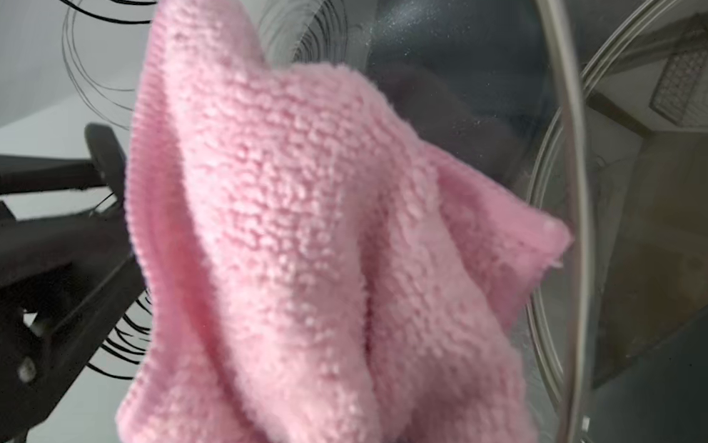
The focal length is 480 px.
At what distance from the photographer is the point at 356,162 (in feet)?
0.255

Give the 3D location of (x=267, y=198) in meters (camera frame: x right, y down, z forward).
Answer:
(-0.014, -0.004, 0.076)

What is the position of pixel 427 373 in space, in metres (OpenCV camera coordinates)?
(0.012, 0.023, 0.081)

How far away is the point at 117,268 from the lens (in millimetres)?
163

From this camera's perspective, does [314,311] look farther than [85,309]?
No

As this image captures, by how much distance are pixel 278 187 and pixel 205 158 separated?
1.5cm

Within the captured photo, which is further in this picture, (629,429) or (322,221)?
(629,429)

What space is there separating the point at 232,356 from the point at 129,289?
0.315ft

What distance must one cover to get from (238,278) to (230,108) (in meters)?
0.026

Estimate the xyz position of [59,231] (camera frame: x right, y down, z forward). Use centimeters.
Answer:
(-8.9, 0.3, 14.3)

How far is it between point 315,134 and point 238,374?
0.043 meters

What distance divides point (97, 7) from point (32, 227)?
559 millimetres

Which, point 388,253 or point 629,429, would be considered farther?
point 629,429

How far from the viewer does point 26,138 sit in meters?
0.573

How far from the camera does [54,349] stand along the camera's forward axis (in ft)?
0.517

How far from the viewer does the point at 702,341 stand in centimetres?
17.1

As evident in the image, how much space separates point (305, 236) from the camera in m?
0.076

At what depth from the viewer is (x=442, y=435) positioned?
82mm

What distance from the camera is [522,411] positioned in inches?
3.24

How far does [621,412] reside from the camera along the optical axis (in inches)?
7.13
